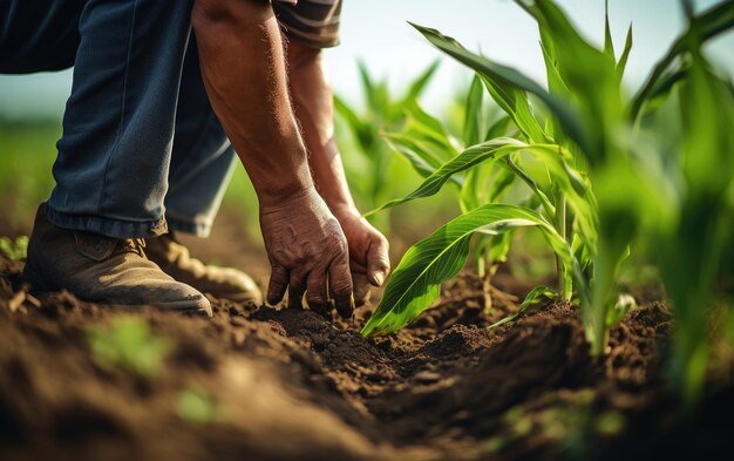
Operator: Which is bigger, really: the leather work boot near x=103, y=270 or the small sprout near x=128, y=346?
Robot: The leather work boot.
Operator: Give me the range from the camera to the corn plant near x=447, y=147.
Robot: 164 cm.
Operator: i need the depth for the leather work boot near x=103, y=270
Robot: 136 cm.
